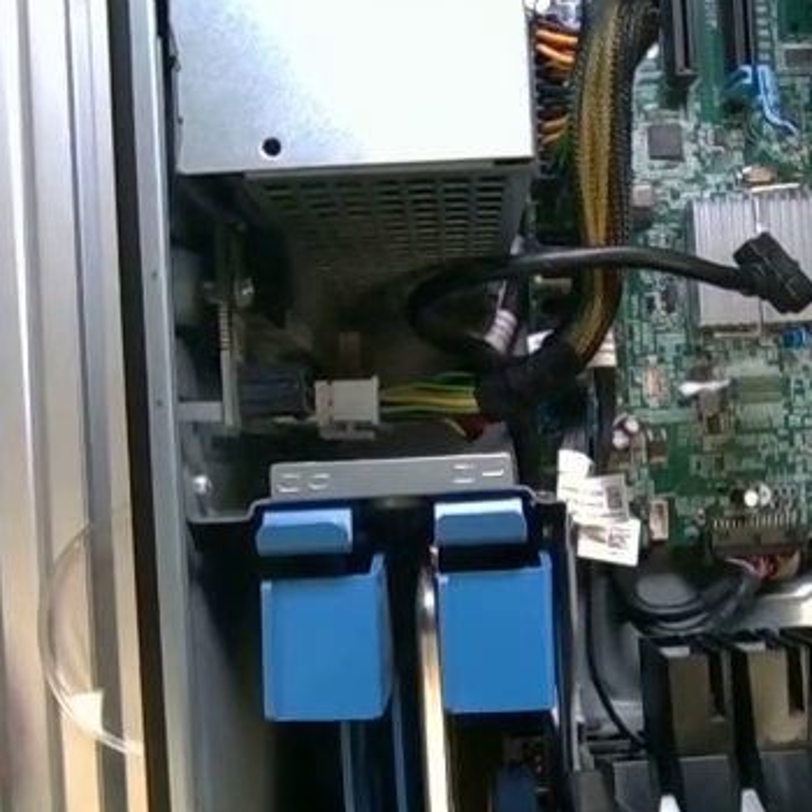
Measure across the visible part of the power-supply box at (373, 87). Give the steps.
True span ≈ 6.3 cm
Edge pixels: (172, 90), (529, 86)
Span in the image = sqrt((529 - 172)^2 + (90 - 86)^2) = 357 px
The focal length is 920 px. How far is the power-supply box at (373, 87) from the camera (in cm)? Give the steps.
Distance from the camera = focal length * true span / span in the image = 920 * 6.3 / 357 = 16.2 cm
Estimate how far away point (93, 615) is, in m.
0.330
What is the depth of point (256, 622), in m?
0.194
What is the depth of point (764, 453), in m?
0.311
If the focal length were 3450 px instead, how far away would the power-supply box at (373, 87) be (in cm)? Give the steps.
Distance from the camera = focal length * true span / span in the image = 3450 * 6.3 / 357 = 60.9 cm
